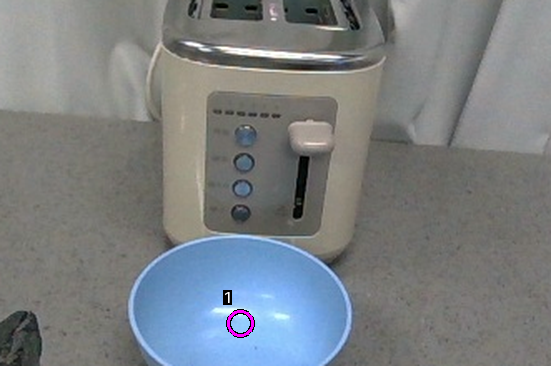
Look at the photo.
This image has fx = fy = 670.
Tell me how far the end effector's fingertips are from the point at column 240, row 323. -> ~365mm
